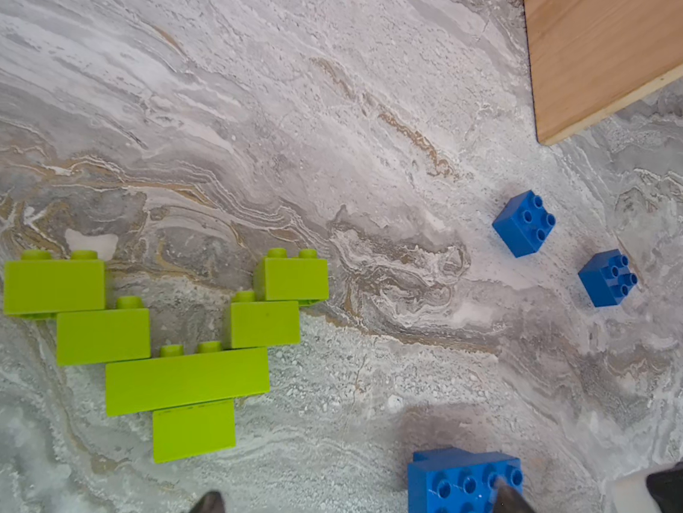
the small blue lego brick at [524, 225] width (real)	0.036 m
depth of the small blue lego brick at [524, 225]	0.283 m
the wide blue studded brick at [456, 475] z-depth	0.211 m
